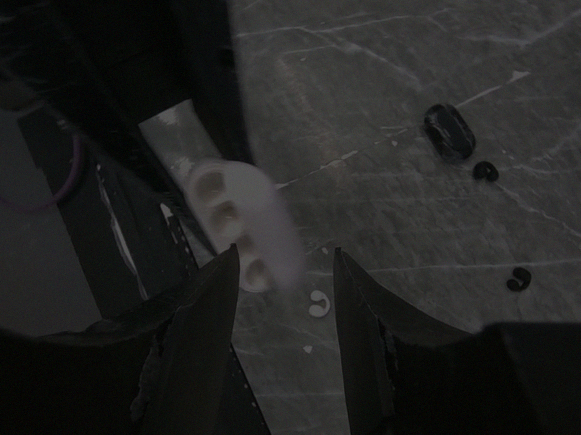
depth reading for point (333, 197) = 415 millimetres
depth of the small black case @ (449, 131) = 390 millimetres
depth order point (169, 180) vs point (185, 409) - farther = Point (169, 180)
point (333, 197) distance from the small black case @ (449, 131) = 141 millimetres
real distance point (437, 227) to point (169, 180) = 330 millimetres
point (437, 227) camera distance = 406 millimetres
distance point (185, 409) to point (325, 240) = 333 millimetres
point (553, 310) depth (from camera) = 392 millimetres
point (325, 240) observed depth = 411 millimetres
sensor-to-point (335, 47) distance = 429 millimetres
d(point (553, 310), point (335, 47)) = 375 millimetres
